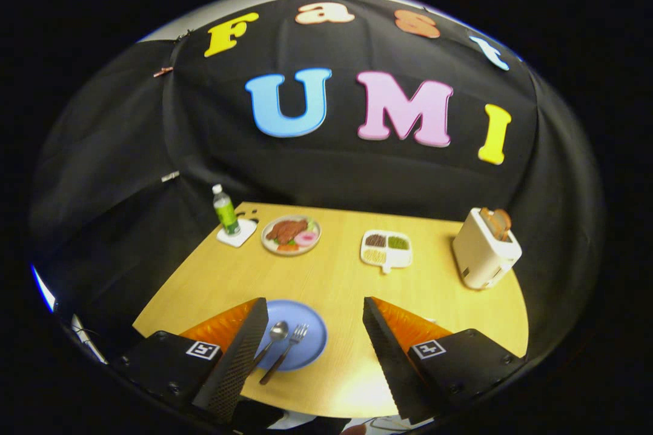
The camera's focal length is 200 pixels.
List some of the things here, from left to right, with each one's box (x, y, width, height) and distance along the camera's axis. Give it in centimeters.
green plastic bottle: [213, 184, 27, 51], 63.3 cm
blue letter U: [245, 68, 87, 70], 66.1 cm
spoon: [251, 320, 37, 51], 37.3 cm
blue plate: [255, 299, 73, 72], 32.9 cm
fork: [259, 324, 49, 61], 38.5 cm
round plate of food: [260, 215, 62, 41], 66.9 cm
pink letter M: [357, 71, 96, 76], 49.7 cm
white divided plate: [360, 230, 53, 43], 55.7 cm

